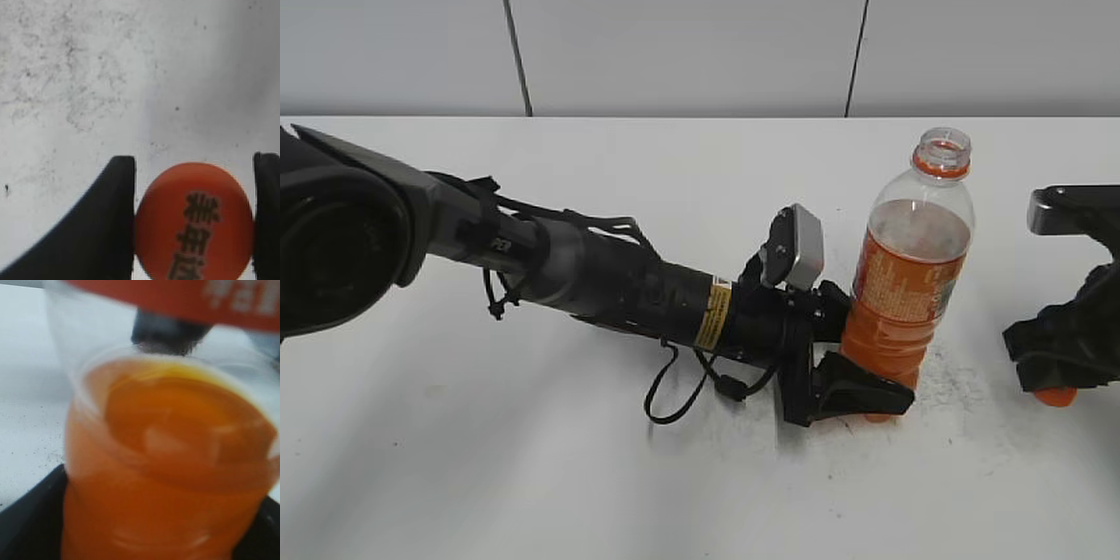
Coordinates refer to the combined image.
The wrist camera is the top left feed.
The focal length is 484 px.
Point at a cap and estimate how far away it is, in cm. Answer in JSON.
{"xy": [193, 228], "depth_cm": 10.4}
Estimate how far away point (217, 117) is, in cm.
16.2
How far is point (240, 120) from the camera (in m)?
0.161
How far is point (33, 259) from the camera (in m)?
0.077
